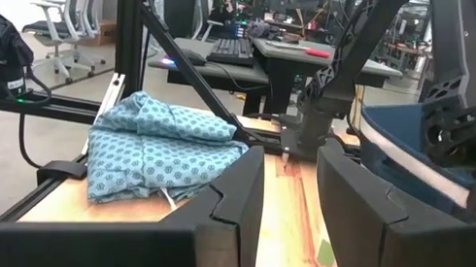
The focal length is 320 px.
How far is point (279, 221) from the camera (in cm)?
41.4
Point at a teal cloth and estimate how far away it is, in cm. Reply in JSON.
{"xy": [157, 146], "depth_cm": 44.8}
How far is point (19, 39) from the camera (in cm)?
57.0
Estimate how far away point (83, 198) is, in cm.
39.1
